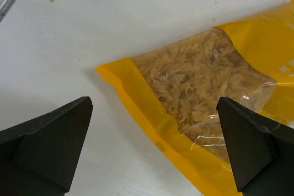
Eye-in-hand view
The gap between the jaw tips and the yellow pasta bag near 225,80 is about 89mm.
